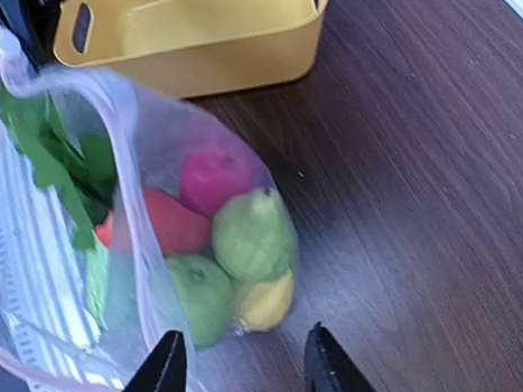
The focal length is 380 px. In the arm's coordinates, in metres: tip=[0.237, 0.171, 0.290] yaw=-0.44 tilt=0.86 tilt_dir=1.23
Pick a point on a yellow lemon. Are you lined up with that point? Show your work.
Yellow lemon: at (262, 302)
Spot straight below the gripper: (278, 322)
Offset right in the image: about -0.011 m
Offset up in the image: about 0.017 m
Image right, in the arm's axes = (cos(yaw), sin(yaw)) = (cos(-0.44), sin(-0.44)) = (0.905, -0.426)
Image up, in the arm's axes = (-sin(yaw), cos(yaw)) = (0.426, 0.905)
Move = offset right * image right + offset up * image up = -0.011 * (0.905, -0.426) + 0.017 * (0.426, 0.905) = (-0.003, 0.020) m
Target = tip + move = (0.237, 0.171) + (-0.003, 0.020) = (0.234, 0.191) m
Distance to move = sqrt((-0.003)^2 + 0.020^2) = 0.02022 m
Lined up (within 0.02 m)? 0.02022 >= 0.02, so no
